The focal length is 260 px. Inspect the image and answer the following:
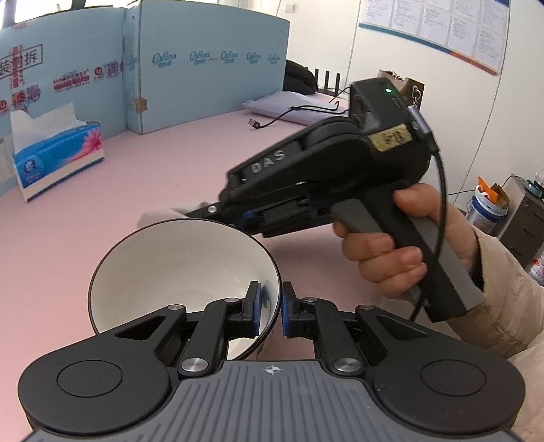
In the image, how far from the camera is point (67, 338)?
131mm

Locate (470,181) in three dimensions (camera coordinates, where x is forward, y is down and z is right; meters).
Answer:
(1.644, -0.343, 1.633)

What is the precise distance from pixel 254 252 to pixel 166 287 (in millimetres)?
62

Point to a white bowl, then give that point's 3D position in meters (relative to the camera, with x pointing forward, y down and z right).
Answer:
[176,274], at (0.156, 0.034, -0.061)

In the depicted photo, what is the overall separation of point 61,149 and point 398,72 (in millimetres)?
2135

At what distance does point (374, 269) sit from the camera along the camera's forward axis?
0.15 metres

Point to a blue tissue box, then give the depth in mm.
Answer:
[59,156], 270 mm

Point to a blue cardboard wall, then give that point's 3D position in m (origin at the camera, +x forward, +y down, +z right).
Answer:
(204, 66), at (0.478, -0.338, -0.147)

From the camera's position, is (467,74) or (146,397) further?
(467,74)

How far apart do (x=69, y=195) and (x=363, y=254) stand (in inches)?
13.95

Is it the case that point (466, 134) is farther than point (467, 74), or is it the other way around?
point (466, 134)

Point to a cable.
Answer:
[273,120]

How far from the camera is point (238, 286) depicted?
6.09 inches

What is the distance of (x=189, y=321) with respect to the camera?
8.5cm

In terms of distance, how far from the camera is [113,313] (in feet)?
0.39

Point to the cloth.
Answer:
(176, 211)

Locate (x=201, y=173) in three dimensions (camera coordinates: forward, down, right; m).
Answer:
(0.340, -0.065, -0.096)

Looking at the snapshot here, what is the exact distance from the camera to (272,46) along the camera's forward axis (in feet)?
1.97

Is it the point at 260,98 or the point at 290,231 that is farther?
the point at 260,98

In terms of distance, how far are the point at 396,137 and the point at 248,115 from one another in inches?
20.40

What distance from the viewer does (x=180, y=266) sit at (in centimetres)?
15.7

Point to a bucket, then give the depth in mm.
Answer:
(488, 208), 1298 mm

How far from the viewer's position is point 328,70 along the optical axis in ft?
6.12
